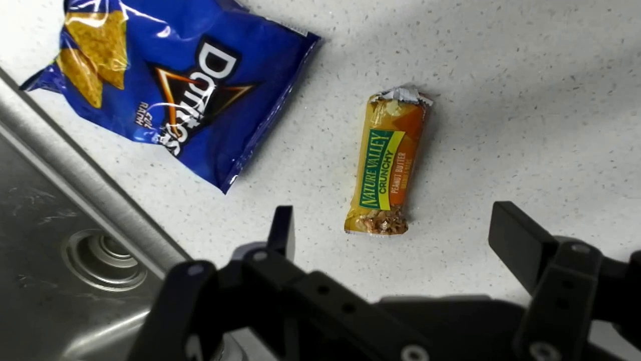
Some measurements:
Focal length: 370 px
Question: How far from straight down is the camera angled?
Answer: 31°.

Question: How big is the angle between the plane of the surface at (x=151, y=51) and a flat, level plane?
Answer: 16°.

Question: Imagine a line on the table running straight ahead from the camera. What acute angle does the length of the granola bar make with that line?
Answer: 1°.

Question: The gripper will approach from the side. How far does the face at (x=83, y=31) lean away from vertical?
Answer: 81°.

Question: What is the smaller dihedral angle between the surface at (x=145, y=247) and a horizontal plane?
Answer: 1°.

